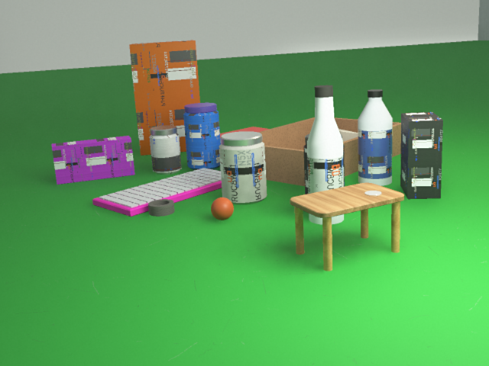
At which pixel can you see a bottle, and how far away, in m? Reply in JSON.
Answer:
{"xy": [325, 149], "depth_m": 0.995}

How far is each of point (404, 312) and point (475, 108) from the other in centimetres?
158.1

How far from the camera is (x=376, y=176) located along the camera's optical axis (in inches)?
48.59

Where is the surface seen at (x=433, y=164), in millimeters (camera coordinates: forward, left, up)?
(1119, -349, 35)

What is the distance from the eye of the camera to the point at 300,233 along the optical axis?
0.898 meters

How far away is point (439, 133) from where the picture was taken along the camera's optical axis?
1102 millimetres

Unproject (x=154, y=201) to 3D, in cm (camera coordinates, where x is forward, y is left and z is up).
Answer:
(115.3, 17.1, -3.6)

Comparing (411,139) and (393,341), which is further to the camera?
(411,139)

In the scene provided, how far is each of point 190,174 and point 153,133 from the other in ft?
0.497

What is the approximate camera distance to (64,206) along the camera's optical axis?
122.4 centimetres

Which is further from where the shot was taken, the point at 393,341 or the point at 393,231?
the point at 393,231

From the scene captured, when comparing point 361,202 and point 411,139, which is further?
point 411,139

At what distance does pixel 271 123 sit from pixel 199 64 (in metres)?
3.199

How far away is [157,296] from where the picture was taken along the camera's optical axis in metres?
0.792

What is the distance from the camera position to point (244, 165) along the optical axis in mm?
1140

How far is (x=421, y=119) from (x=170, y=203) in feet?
1.605

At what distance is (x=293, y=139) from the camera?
5.201 feet

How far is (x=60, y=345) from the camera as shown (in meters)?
0.684
